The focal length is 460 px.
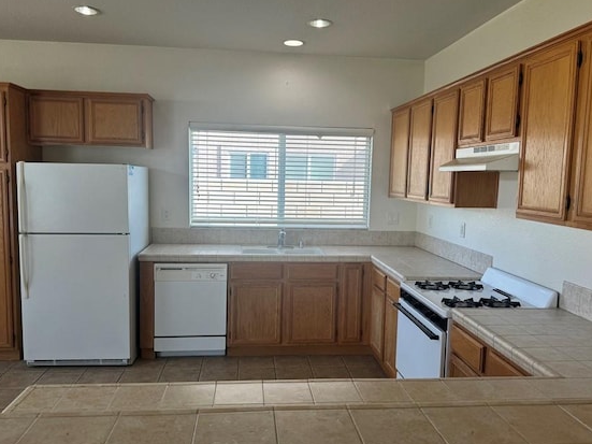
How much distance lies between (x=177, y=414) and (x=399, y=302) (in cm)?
221

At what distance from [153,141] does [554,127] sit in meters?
3.31

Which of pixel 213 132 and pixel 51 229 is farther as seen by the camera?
pixel 213 132

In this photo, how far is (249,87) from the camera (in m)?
4.28

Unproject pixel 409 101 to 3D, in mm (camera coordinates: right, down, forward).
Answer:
(1024, -1081, 4125)

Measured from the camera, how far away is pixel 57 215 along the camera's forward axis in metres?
3.53

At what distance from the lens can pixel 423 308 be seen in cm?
280

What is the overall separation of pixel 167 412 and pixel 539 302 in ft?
7.17

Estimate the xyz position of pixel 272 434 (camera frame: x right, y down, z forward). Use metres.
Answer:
(-0.06, 0.52, 1.11)

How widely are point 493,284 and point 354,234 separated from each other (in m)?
1.73

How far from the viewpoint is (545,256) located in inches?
104

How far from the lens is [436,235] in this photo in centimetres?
417

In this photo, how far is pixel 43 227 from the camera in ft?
11.6

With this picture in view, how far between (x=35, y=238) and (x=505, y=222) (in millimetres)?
3453

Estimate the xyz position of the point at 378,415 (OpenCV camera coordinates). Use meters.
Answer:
(0.22, 0.51, 1.20)

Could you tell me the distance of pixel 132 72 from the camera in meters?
4.15

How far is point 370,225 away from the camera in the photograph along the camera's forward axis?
15.1ft

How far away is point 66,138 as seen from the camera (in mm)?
3874

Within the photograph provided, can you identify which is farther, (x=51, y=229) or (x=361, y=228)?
(x=361, y=228)

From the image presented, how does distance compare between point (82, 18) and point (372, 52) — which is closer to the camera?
point (82, 18)

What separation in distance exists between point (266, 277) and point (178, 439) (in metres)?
2.83
